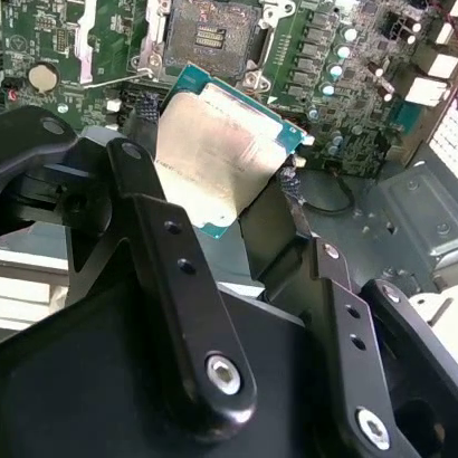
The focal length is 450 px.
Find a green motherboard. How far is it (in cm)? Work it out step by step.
Location: (295, 11)
Edges: (6, 49), (416, 49)
Size in the image = 416 - 6 = 410 px
True size ~ 28.7 cm
Depth = focal length * true size / size in the image = 450 * 28.7 / 410 = 31.5 cm
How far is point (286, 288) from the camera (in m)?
0.12
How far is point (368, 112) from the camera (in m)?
0.34
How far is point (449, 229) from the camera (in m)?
0.25
